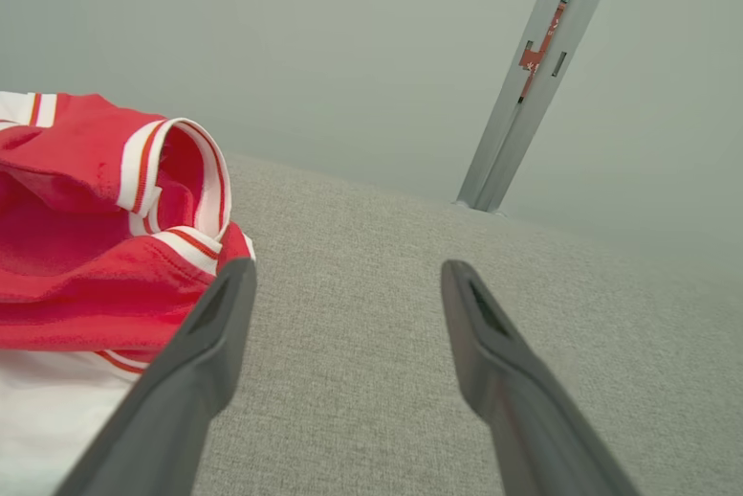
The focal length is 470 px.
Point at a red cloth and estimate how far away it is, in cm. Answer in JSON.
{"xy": [42, 238], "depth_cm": 21.8}
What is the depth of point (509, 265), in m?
0.383
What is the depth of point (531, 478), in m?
0.063
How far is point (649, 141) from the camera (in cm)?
70.6
